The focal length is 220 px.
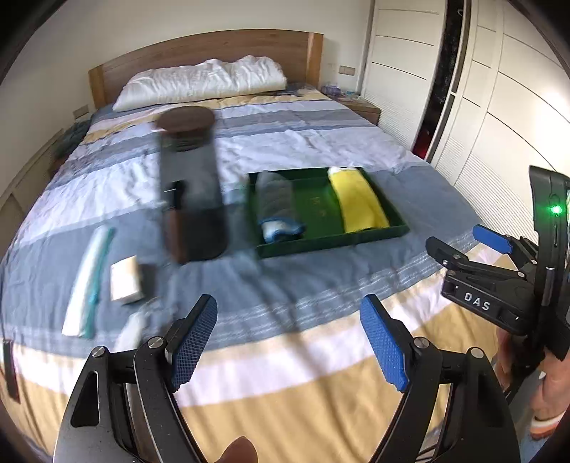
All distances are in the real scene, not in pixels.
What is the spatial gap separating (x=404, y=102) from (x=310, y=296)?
1708 millimetres

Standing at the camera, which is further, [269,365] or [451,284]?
[269,365]

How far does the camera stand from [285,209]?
38.9cm

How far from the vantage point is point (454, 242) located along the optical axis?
0.427m

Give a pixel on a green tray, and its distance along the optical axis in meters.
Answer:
(331, 242), 0.386 meters

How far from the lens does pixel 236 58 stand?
1.155 meters

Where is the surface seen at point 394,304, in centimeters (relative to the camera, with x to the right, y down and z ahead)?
(18.3, 10.6, 32.8)

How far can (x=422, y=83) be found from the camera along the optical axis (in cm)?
102.6

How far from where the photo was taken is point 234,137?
0.707 meters

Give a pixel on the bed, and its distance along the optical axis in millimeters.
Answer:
[303,142], 687 millimeters

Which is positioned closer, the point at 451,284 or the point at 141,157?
the point at 451,284

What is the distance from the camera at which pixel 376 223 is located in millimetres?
417

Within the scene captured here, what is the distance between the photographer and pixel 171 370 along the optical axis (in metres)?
0.061

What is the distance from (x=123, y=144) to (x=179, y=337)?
3.377 ft

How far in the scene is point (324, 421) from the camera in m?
0.209

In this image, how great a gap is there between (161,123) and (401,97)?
1768 millimetres

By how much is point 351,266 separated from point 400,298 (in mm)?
107

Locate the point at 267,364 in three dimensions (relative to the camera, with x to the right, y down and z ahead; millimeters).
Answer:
(-24, 162, 258)

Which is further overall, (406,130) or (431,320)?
(406,130)
